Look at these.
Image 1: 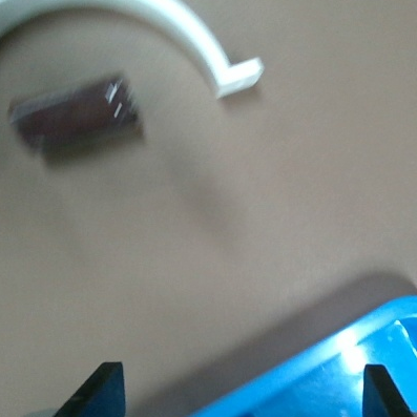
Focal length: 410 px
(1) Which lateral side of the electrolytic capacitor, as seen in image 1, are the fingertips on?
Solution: right
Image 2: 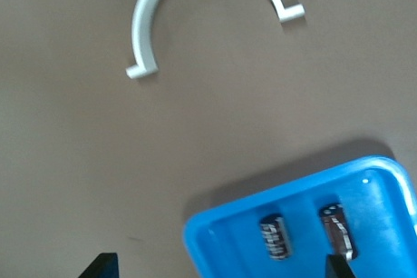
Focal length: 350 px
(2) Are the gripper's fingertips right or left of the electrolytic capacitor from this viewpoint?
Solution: left
